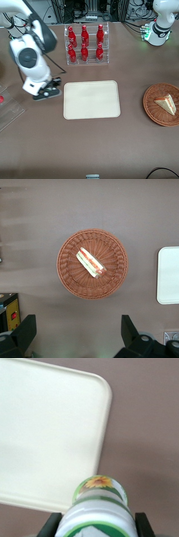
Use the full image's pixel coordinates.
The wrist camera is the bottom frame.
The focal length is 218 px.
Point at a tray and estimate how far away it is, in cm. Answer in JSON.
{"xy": [9, 428], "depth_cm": 39.0}
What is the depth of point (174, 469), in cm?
41.7
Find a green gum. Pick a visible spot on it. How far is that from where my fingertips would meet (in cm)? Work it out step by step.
Where the fingertips would meet: at (99, 520), depth ~ 15.5 cm
Green gum: at (95, 535), depth ~ 12.2 cm
Ahead = object depth - fingertip depth = 12.2 - 15.5 = -3.3 cm
Right of the fingertips ~ 0.0 cm
Down from the fingertips ~ -0.3 cm
Straight-line distance = sqrt(ahead**2 + right**2 + down**2) = sqrt((-3.3)**2 + 0.0**2 + (-0.3)**2) = 3.3 cm
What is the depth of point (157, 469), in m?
0.417
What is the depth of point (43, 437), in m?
0.395
